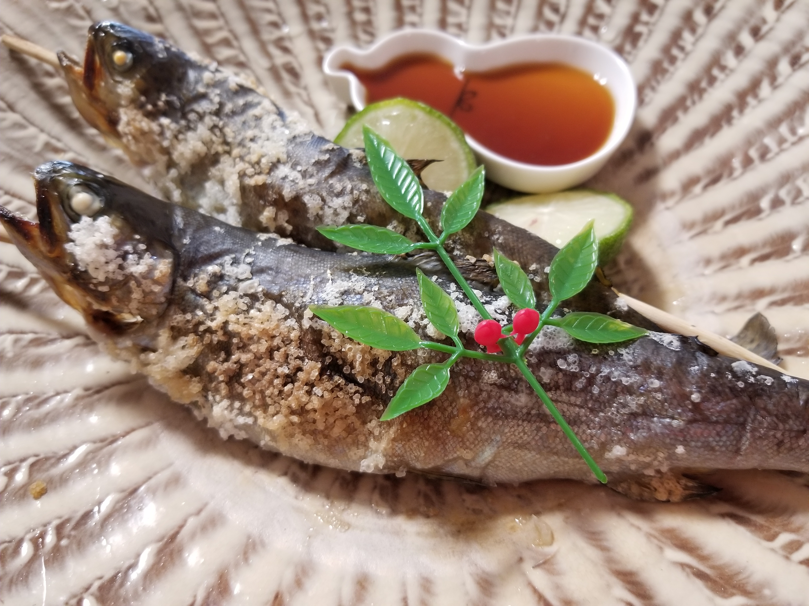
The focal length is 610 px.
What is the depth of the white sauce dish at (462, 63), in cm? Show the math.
Opposite edges: (329, 83), (637, 95)
Real size: about 11.0 cm
Apparent size = sqrt((637 - 329)^2 + (95 - 83)^2) = 308 px
Depth = focal length * real size / apparent size = 610 * 11.0 / 308 = 21.8 cm
